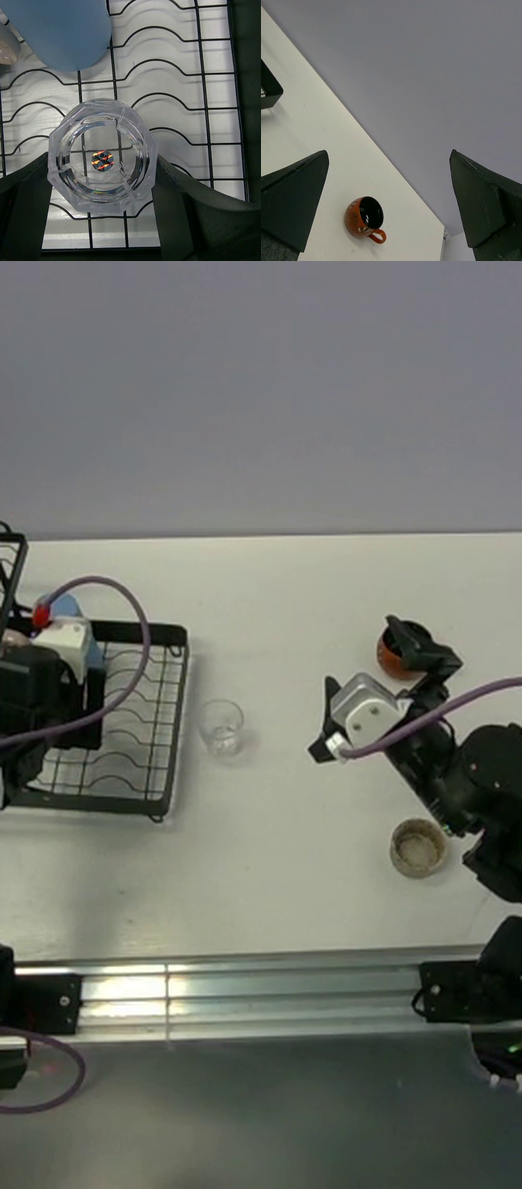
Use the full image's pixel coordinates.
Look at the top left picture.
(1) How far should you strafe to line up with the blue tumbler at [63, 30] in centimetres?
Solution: 3.0 left
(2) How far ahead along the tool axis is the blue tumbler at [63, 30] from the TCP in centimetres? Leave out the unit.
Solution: 7.4
